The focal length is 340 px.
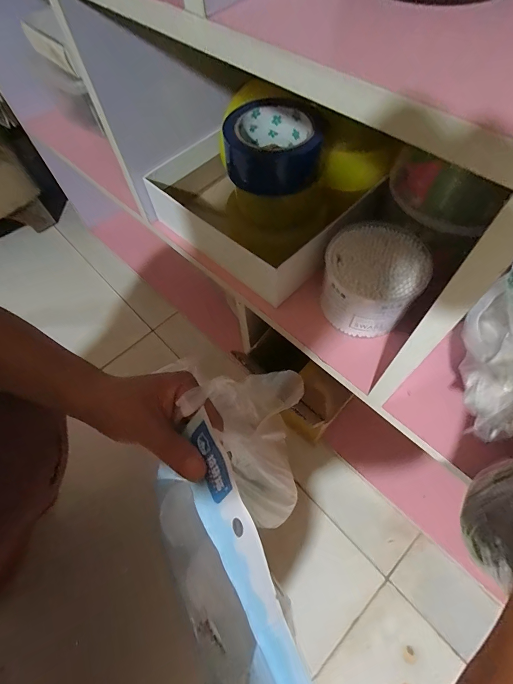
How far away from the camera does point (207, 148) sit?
0.47m

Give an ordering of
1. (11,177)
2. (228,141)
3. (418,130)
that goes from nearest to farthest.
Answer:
(418,130) → (228,141) → (11,177)

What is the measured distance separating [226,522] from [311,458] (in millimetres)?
405

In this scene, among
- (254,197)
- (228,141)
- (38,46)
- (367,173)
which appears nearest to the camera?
(228,141)

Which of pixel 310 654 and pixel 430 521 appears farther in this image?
pixel 430 521

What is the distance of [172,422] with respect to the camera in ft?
0.78

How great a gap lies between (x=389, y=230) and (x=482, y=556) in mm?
298

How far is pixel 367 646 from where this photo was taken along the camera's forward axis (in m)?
0.47

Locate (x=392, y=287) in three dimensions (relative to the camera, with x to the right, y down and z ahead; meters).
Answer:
(0.132, -0.053, 0.331)

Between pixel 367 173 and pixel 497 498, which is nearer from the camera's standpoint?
pixel 497 498

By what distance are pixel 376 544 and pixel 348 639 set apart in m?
0.13

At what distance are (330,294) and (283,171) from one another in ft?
0.45

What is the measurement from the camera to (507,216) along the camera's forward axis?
147 millimetres

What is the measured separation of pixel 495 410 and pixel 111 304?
714 millimetres

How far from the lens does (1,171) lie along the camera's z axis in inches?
26.39

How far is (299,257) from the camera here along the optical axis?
376mm

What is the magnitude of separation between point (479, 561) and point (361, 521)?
0.31 meters

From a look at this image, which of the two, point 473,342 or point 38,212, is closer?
point 473,342

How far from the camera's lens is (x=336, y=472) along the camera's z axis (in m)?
0.57

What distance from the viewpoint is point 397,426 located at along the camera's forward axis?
34.8 cm

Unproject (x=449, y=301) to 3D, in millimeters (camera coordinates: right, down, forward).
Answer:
(110, -23, 195)

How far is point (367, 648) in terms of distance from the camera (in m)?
0.47

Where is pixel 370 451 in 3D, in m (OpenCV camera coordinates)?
(0.197, 0.190, 0.593)
